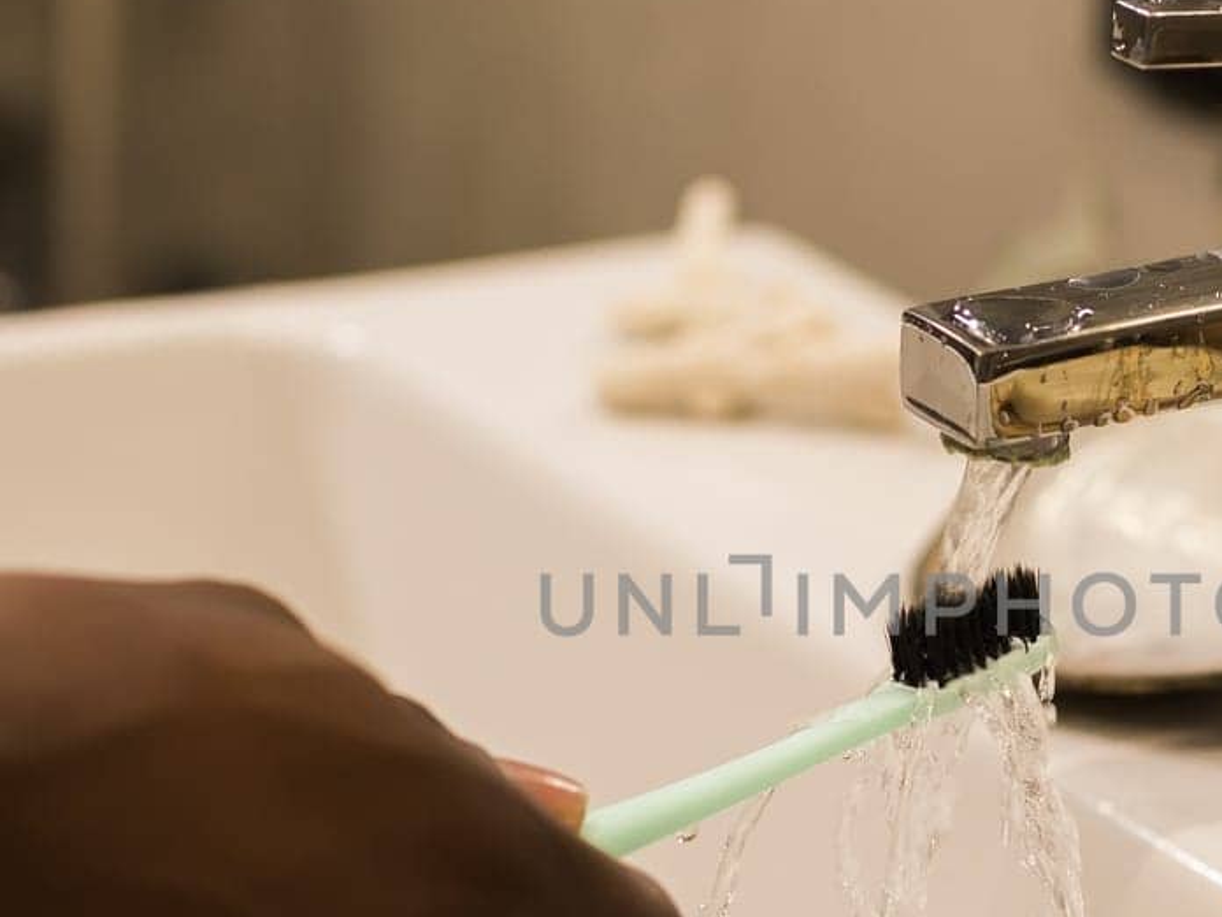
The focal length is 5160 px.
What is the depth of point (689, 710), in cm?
100.5
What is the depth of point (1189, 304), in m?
0.786
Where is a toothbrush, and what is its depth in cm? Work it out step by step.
Location: (912, 698)
Endpoints: (596, 844), (1040, 608)
Span in the image = √((1040 - 596)² + (844 - 608)²) = 503 px
Physical span ≈ 7.9 cm
Distance = focal length × physical span / span in the image = 5160 × 7.9 / 503 = 81.0 cm
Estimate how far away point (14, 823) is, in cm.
68.9
